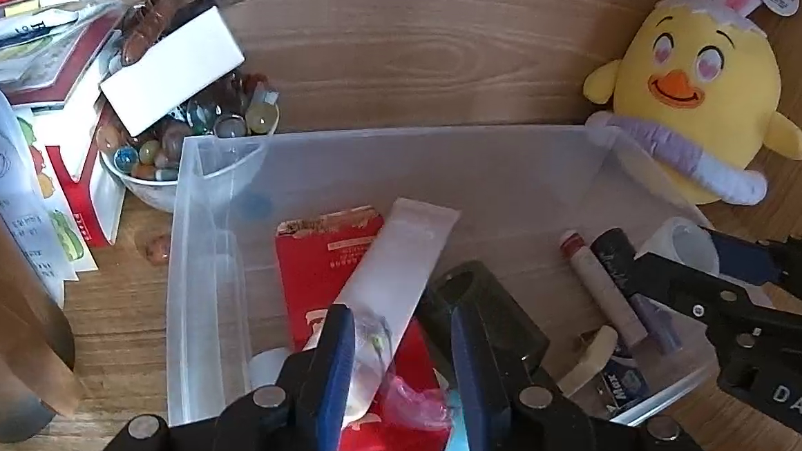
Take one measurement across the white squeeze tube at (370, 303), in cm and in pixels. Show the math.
Physical size ≈ 3.1 cm
Opposite edges: (341, 290), (409, 322)
Size in the image = √((409 − 341)² + (322 − 290)²) = 75 px
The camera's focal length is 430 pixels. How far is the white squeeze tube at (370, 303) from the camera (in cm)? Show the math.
Distance from the camera = focal length × physical size / size in the image = 430 × 3.1 / 75 = 17.8 cm
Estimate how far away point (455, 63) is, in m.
0.32
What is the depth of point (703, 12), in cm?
24.6
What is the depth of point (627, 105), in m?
0.31
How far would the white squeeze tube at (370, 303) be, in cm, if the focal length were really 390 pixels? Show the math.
Distance from the camera = focal length × physical size / size in the image = 390 × 3.1 / 75 = 16.1 cm
